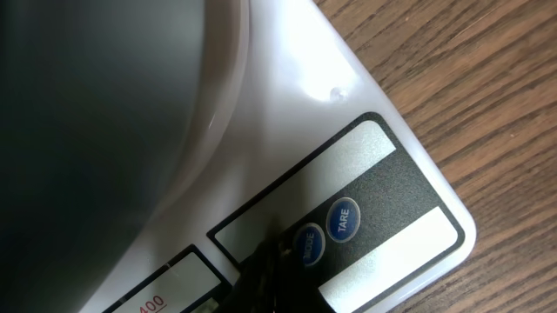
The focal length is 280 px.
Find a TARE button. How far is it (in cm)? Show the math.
Position in the image: (343, 216)
Edges: (343, 197), (343, 242)
Size in the image = 242 - 197 = 45 px
Actual size ~ 1.5 cm
Depth = focal length * actual size / size in the image = 280 * 1.5 / 45 = 9.3 cm
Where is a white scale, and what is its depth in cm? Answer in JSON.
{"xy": [306, 144], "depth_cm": 8.9}
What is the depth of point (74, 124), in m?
0.096
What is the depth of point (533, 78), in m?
0.101
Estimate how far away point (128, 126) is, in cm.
9.5
